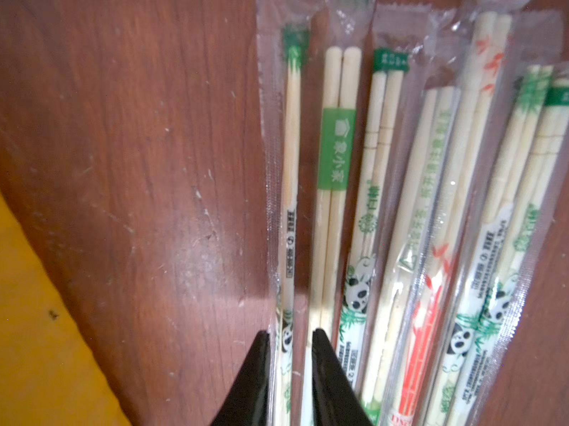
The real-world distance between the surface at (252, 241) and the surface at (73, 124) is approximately 7.4 cm.
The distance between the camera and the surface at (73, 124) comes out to 8.7 cm.
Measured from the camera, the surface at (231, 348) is 11.9 cm away.
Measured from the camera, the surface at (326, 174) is 8.8 cm away.
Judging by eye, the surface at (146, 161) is 9.1 cm from the camera.
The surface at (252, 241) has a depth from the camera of 10.2 cm.
